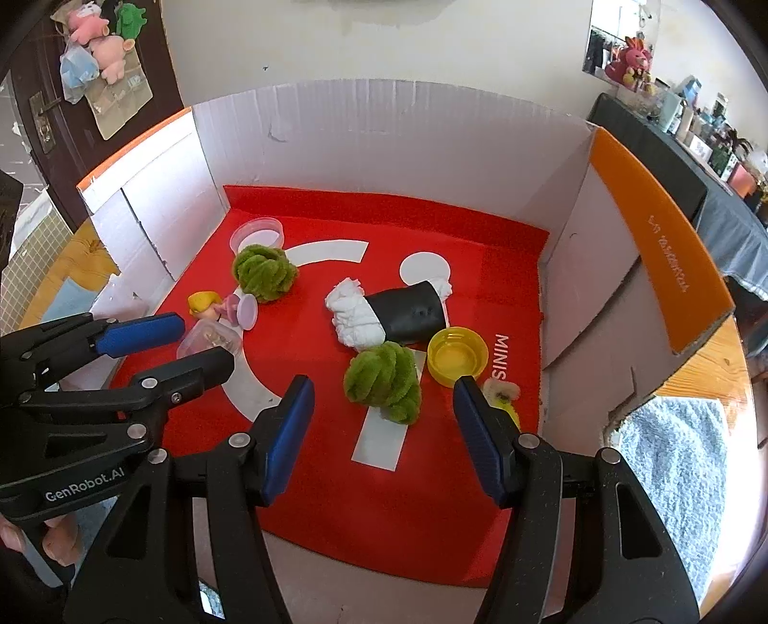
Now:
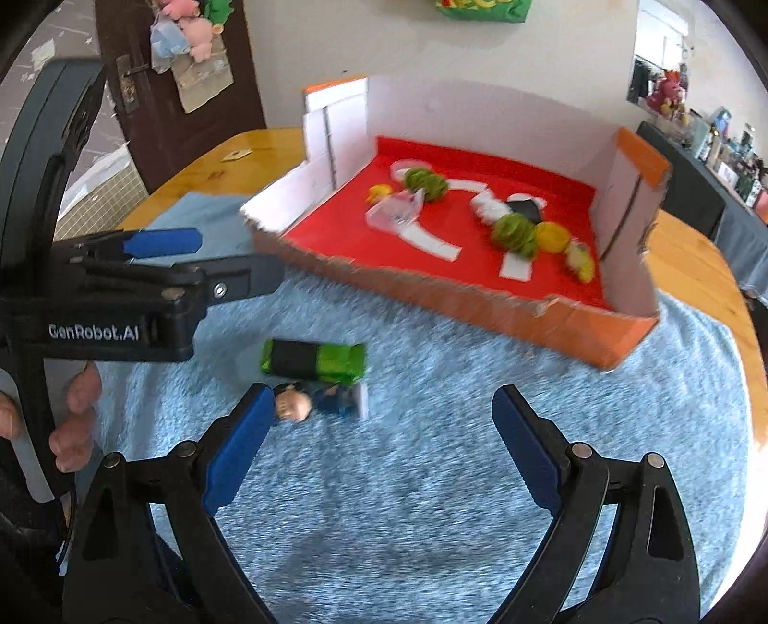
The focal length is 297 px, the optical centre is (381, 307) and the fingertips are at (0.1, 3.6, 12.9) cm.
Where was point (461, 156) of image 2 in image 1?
[337, 201]
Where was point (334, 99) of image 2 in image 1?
[132, 172]
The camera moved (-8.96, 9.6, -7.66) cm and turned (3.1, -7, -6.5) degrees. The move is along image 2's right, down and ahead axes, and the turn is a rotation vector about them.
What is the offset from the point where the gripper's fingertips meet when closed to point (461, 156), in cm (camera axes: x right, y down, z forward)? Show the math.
In image 1: (337, 201)
Lens distortion: too large to triangulate
Depth: about 28.6 cm
Right of the camera: about 8.7 cm
Down from the camera: about -16.4 cm
Offset = (right, down, depth) - fingertips = (8.7, -16.4, 28.6) - (0.1, 3.6, 12.9) = (8.6, -20.0, 15.7) cm
Is that point where the fingertips would close? no
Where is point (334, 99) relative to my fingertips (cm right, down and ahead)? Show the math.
In image 1: (132, 172)
Lens distortion: too large to triangulate
Depth: about 22.7 cm
Right of the camera: about -4.5 cm
Down from the camera: about -19.5 cm
Offset = (right, down, depth) - fingertips = (-4.5, -19.5, 22.7) - (0.1, 3.6, 12.9) = (-4.6, -23.1, 9.8) cm
Is that point where the fingertips would close? no
